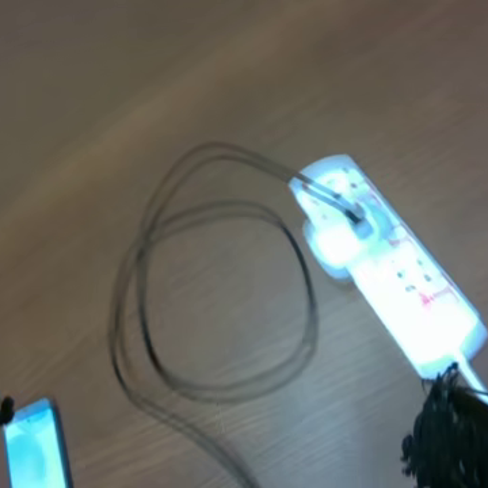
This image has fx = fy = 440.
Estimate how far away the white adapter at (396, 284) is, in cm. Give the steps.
Real size ≈ 25.7 cm
Endpoints: (303, 171), (483, 390)
Size in pixels = √((483 − 303)² + (390 − 171)²) = 283 px
Distance from the camera = focal length × real size ÷ size in pixels = 440 × 25.7 ÷ 283 = 40.0 cm
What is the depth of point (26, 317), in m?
0.557
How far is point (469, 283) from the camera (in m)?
0.378
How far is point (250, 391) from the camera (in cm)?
42.2
